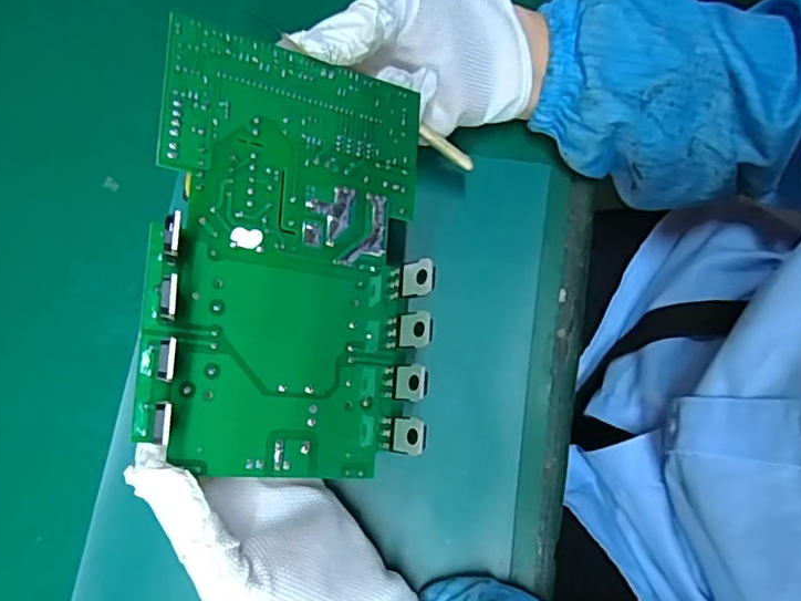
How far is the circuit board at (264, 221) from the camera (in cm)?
25.1
